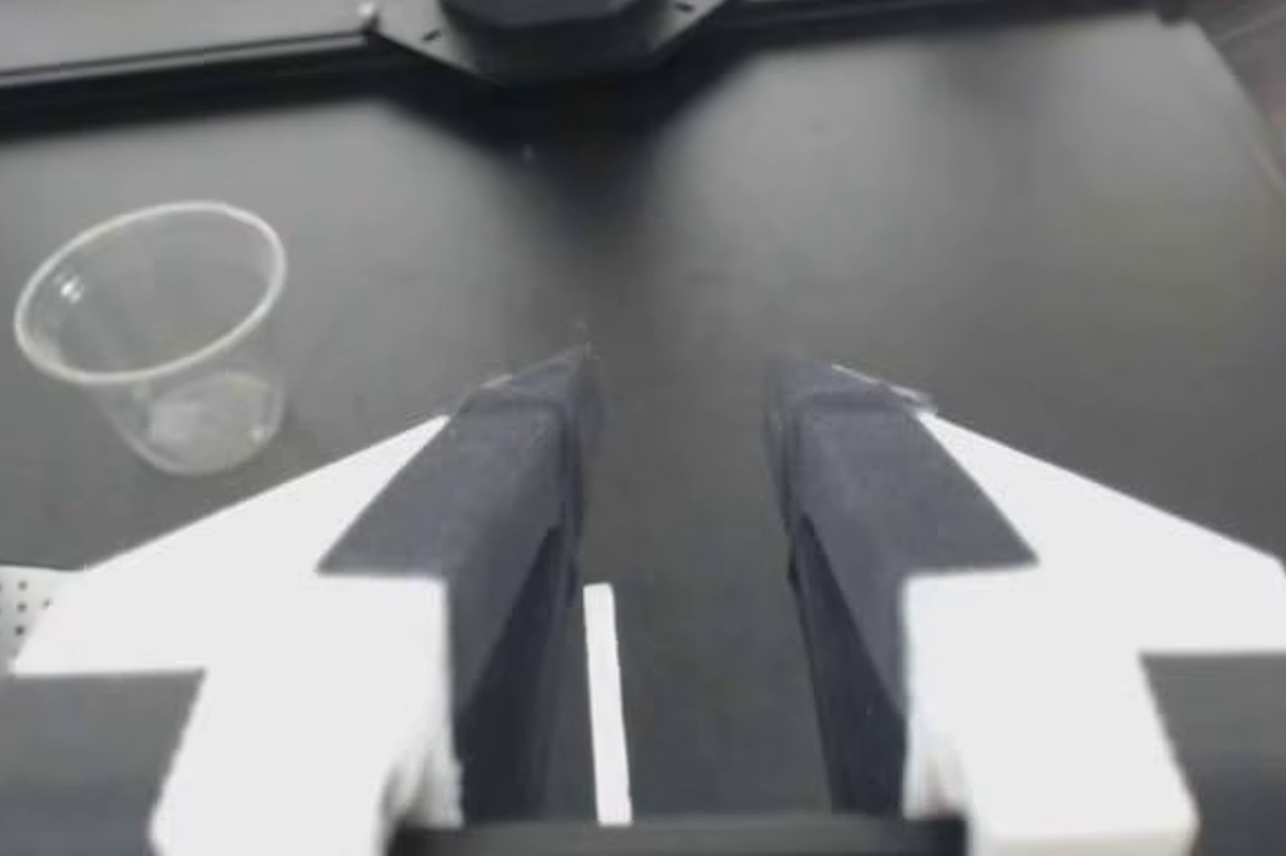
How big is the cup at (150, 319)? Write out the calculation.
Physical span ~ 9.5 cm
Opposite edges: (148, 461), (152, 206)
Span in pixels = sqrt((152 - 148)**2 + (461 - 206)**2) = 255 px
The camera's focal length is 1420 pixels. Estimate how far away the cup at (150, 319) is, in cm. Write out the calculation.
Distance from the camera = focal length * physical span / span in pixels = 1420 * 9.5 / 255 = 52.9 cm
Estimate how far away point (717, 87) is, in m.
0.671
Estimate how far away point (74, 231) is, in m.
0.622
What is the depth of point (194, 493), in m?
0.513
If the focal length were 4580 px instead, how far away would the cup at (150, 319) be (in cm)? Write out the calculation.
Distance from the camera = focal length * physical span / span in pixels = 4580 * 9.5 / 255 = 170.6 cm
